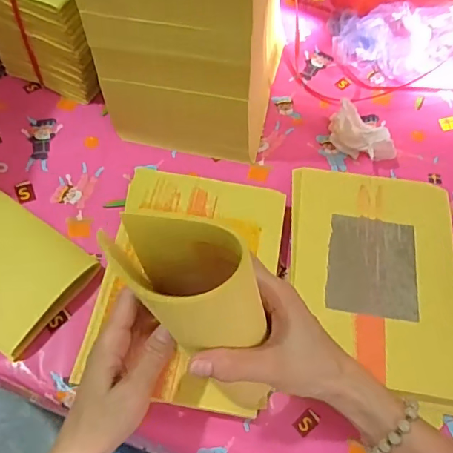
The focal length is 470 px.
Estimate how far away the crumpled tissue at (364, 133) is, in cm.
56.4
